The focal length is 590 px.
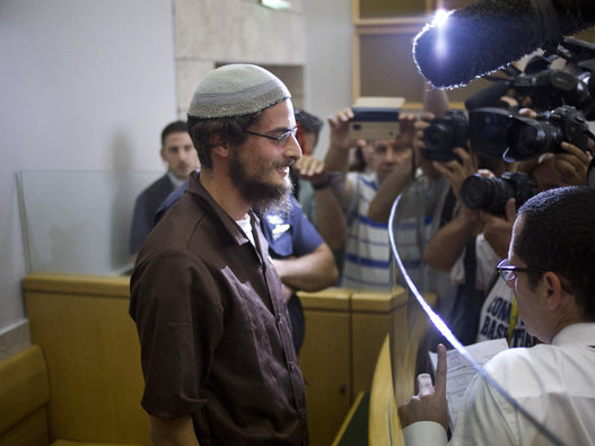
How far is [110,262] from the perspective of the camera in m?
2.79

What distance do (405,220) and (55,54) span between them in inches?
65.0

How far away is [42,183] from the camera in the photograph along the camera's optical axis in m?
2.39

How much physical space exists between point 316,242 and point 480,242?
1.76 feet

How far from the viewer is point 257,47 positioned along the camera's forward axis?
454 centimetres

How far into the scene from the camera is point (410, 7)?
17.0 feet

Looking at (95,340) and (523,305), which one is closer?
(523,305)

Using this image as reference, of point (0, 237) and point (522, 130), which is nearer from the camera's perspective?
point (522, 130)

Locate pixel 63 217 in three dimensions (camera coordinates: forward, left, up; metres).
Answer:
(2.54, 1.00, 0.02)

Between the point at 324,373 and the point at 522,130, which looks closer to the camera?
the point at 522,130

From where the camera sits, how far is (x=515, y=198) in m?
1.43

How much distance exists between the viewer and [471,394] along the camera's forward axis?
2.55ft

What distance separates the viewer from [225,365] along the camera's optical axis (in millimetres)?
1264

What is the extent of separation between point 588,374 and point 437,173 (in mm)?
1637

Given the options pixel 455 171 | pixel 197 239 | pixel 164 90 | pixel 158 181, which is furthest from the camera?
pixel 164 90

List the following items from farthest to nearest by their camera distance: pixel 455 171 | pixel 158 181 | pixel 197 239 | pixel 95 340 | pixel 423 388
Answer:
1. pixel 158 181
2. pixel 95 340
3. pixel 455 171
4. pixel 197 239
5. pixel 423 388

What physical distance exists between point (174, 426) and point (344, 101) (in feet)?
15.2

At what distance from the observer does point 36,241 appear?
2.42 m

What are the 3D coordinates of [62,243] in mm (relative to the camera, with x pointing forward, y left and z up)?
(2523, 992, -86)

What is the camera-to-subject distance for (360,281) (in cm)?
253

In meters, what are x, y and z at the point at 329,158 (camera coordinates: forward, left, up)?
(2.51, -0.13, 0.27)

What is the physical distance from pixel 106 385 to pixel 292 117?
150 centimetres

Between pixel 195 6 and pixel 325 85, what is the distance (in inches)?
79.4
